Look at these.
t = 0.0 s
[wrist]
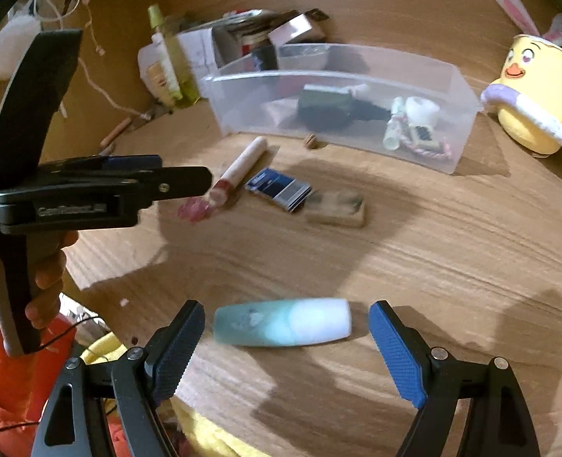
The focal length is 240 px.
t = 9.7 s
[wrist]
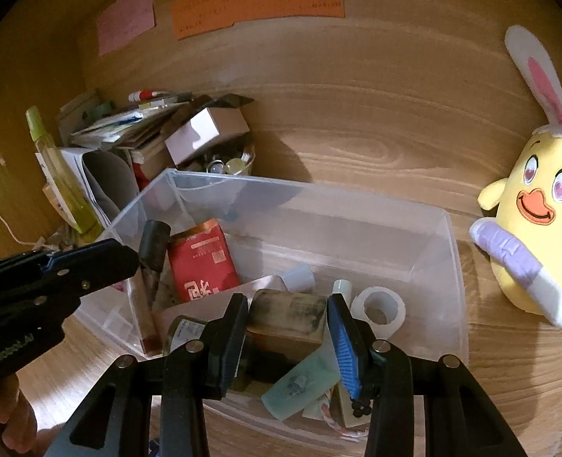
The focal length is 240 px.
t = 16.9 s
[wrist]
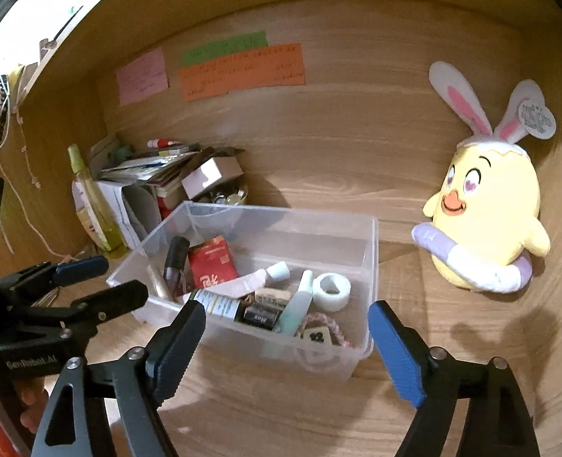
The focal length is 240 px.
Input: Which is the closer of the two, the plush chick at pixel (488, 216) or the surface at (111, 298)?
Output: The surface at (111, 298) is closer to the camera.
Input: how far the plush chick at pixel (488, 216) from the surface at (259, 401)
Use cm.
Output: They're about 27.3 centimeters apart.
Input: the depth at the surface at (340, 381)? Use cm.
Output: Depth: 17.8 centimeters.
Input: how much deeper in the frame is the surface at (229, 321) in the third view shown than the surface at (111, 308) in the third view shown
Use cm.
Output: The surface at (229, 321) in the third view shown is farther by 5.5 centimeters.
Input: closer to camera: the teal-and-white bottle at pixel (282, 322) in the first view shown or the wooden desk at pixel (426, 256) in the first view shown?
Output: Closer: the teal-and-white bottle
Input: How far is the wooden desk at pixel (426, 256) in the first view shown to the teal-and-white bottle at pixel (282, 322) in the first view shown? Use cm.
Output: Looks like 10.0 centimeters.
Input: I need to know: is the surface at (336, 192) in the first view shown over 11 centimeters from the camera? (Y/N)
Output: Y
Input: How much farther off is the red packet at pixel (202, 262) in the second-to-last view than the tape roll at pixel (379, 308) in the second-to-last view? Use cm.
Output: Just about 3.6 centimeters.
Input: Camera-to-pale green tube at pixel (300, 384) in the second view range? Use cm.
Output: About 11.4 centimeters from the camera.
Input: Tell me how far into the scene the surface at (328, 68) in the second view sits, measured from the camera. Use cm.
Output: Around 20.6 centimeters.
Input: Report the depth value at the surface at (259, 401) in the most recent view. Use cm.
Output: I'd estimate 17.0 centimeters.
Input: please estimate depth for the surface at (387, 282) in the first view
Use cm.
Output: Looks like 12.9 centimeters.
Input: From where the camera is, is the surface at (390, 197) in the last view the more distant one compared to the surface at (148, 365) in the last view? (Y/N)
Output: Y
